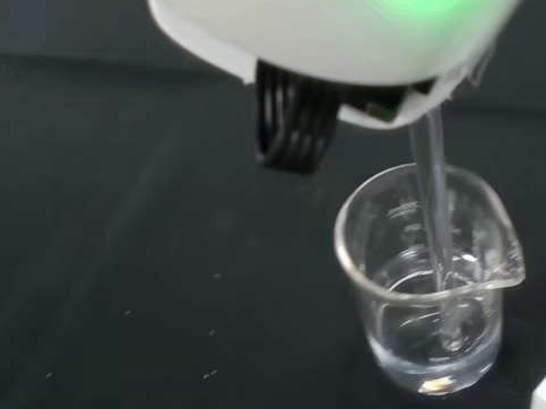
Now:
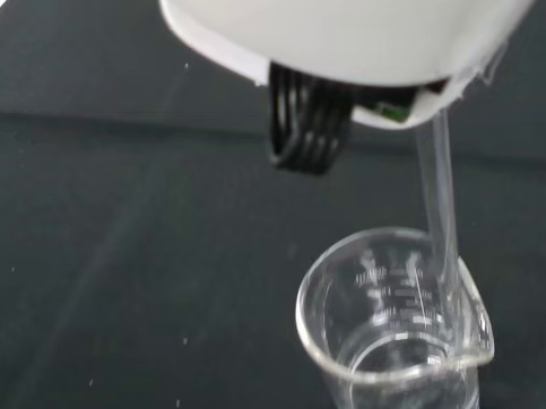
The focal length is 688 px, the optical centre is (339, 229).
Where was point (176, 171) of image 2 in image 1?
[208, 117]
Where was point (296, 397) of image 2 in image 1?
[326, 329]
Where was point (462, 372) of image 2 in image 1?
[491, 296]
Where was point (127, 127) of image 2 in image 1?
[159, 74]
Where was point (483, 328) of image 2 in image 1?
[513, 256]
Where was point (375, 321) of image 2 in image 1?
[405, 255]
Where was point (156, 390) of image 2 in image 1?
[192, 320]
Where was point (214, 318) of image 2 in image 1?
[246, 255]
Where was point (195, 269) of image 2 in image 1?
[227, 210]
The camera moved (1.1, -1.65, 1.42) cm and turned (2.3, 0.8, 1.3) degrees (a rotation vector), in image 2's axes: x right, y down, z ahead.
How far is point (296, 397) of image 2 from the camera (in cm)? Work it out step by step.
In image 1: (326, 329)
Lens distortion: small
With the camera's turn undone = (326, 329) rotated by (-2.3, -0.8, -1.3) degrees = (319, 358)
Shift in y = 358 - 397 = -39 px
Pixels from centre = 358 - 229 = 129 px
Depth = (focal length * move down - pixels from centre * move ahead) / shift = (688 * (-1.65) - 129 * 1.42) / (-39) = (-1135.2 - 183.18) / (-39) = -1318.38 / (-39) = 33.8 cm
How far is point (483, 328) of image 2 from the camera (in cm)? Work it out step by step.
In image 1: (513, 256)
Lens distortion: small
With the camera's turn undone = (513, 256) rotated by (-2.3, -0.8, -1.3) degrees = (504, 280)
Shift in y = 280 - 328 = -48 px
Pixels from centre = 280 - 229 = 51 px
Depth = (focal length * move down - pixels from centre * move ahead) / shift = (688 * (-1.65) - 51 * 1.42) / (-48) = (-1135.2 - 72.42) / (-48) = -1207.62 / (-48) = 25.2 cm
